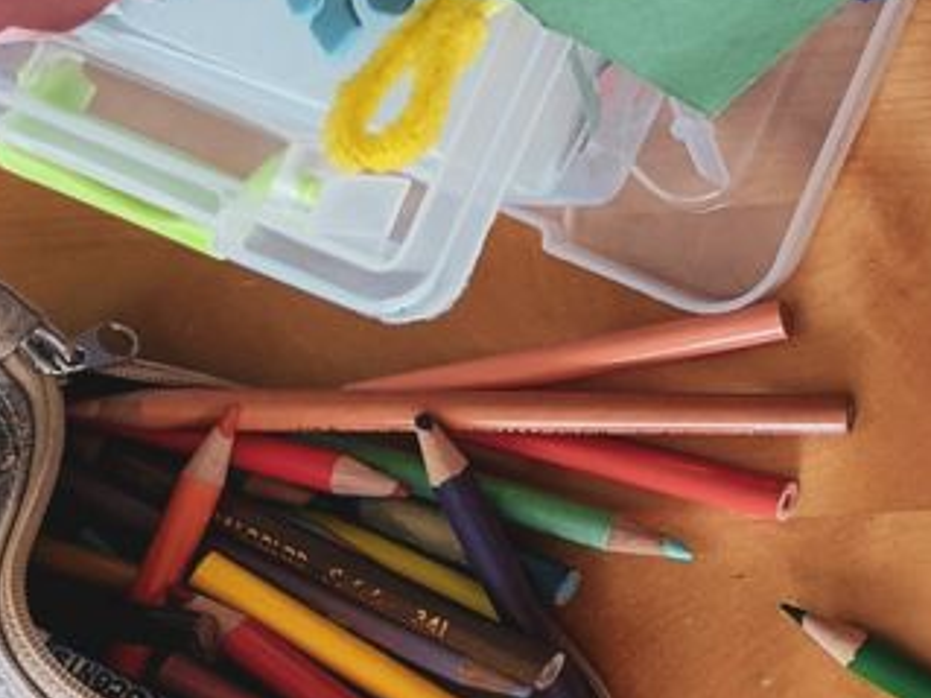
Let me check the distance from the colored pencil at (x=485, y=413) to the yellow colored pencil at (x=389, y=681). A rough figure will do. About 62 millimeters
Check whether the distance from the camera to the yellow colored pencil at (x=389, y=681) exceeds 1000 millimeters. No
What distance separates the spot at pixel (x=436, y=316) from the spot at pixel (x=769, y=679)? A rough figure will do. About 109 millimeters
